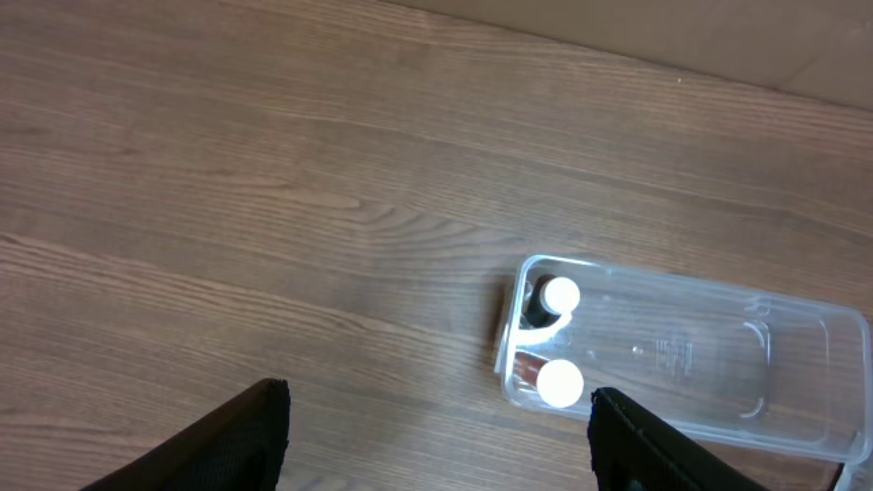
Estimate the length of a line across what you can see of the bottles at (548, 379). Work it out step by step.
Actual span ≈ 3.0 cm
Endpoints: (544, 401), (552, 361)
Span in the image = √((552 - 544)² + (401 - 361)²) = 41 px
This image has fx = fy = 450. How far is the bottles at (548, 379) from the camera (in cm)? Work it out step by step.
Distance from the camera = focal length · actual span / span in the image = 450 · 3.0 / 41 = 32.9 cm
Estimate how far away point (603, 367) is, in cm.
47.4
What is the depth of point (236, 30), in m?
0.527
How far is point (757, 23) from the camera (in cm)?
46.6
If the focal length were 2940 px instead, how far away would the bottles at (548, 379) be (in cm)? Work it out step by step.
Distance from the camera = focal length · actual span / span in the image = 2940 · 3.0 / 41 = 215.1 cm
